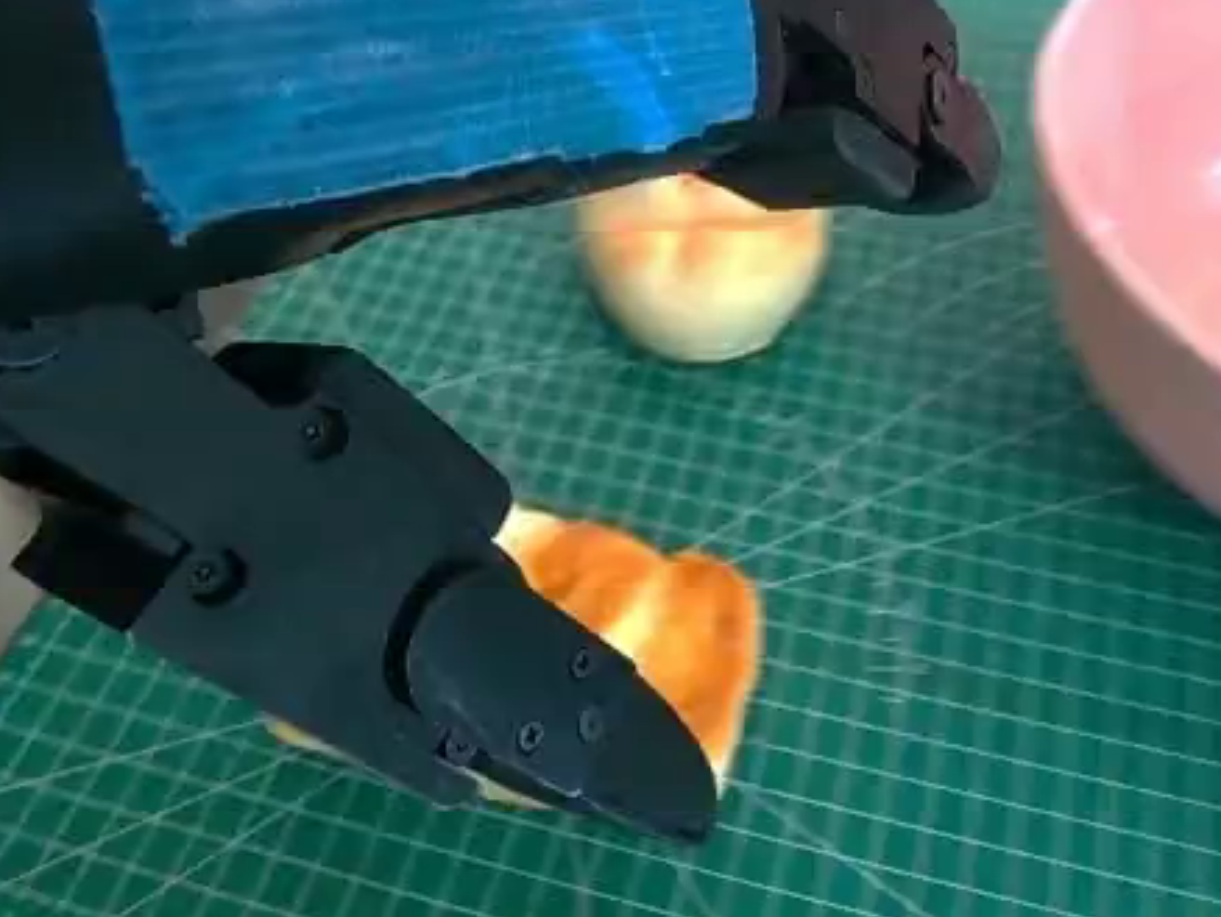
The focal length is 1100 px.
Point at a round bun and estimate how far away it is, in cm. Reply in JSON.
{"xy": [701, 271], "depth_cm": 30.0}
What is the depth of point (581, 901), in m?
0.231
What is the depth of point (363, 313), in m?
0.339
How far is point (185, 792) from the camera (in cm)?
24.6
